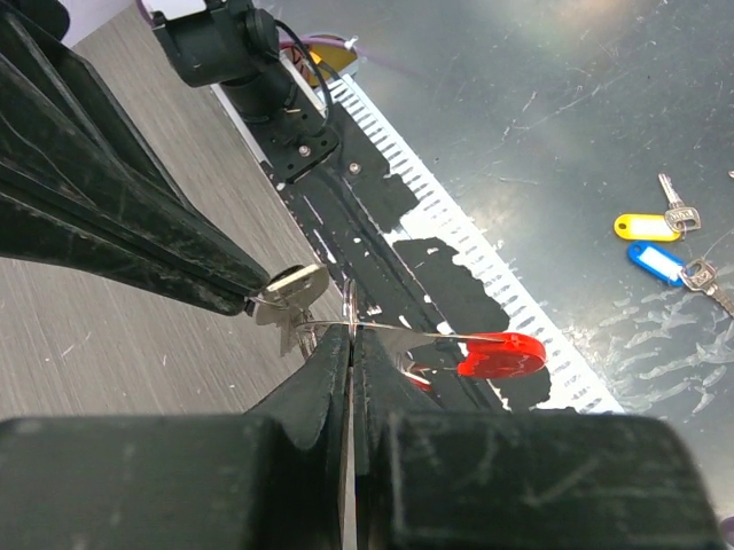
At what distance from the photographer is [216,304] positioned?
0.116m

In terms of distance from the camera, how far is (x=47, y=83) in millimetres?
102

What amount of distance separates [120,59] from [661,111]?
1.955 ft

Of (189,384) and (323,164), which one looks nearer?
(189,384)

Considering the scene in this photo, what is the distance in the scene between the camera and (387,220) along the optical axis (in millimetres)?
452

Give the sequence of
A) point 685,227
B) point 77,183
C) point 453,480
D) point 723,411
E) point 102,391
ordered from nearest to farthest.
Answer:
1. point 453,480
2. point 77,183
3. point 723,411
4. point 685,227
5. point 102,391

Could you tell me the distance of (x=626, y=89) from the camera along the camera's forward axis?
438 mm

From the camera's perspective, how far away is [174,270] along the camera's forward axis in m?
0.107

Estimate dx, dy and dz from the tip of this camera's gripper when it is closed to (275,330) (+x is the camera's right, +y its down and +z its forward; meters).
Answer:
(-0.077, 0.031, 0.297)

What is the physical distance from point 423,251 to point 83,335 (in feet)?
1.154

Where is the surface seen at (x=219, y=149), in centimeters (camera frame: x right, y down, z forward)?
(-15.6, -13.3, 52.3)

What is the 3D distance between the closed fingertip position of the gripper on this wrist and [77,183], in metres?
0.085

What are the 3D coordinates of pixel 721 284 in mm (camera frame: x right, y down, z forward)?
(267, 7, 374)

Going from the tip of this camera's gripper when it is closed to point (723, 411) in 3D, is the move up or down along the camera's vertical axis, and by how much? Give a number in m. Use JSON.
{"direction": "down", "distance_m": 0.078}

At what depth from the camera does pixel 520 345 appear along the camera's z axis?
0.538 ft

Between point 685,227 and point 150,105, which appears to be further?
point 150,105

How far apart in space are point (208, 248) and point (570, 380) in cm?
34.2

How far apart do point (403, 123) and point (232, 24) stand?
177mm

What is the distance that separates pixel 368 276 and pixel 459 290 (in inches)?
3.15

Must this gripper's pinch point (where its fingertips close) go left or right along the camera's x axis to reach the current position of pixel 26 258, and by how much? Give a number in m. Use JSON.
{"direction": "left", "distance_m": 0.056}

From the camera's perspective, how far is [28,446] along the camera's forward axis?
0.108ft

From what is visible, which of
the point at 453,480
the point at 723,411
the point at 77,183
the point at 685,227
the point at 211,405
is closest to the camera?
the point at 453,480

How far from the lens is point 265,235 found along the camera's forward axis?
0.478m

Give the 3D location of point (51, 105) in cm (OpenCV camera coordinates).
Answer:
(-5.3, -2.8, 8.1)

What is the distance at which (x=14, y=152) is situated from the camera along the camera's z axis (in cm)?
7.9

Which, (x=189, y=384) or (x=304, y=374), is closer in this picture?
(x=304, y=374)

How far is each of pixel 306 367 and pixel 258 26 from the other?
36.8 cm
